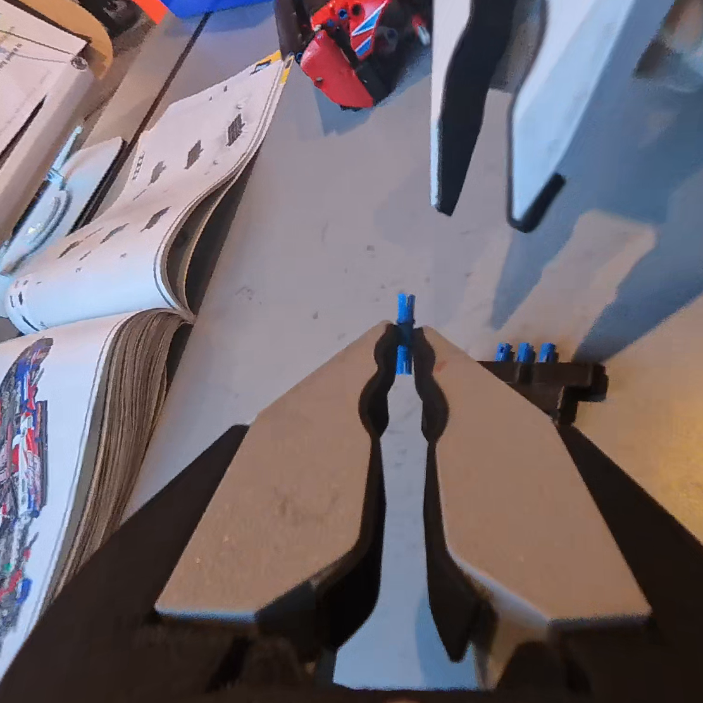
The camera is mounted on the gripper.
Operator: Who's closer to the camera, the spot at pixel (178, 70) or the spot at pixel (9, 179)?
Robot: spot at pixel (9, 179)
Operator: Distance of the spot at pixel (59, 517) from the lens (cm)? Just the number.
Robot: 26.7
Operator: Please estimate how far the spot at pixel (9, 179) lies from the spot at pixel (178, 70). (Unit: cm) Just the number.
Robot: 23.4
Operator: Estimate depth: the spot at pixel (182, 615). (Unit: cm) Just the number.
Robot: 6.5
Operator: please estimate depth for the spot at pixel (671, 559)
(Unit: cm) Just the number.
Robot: 6.5
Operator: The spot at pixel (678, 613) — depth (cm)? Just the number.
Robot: 5.8
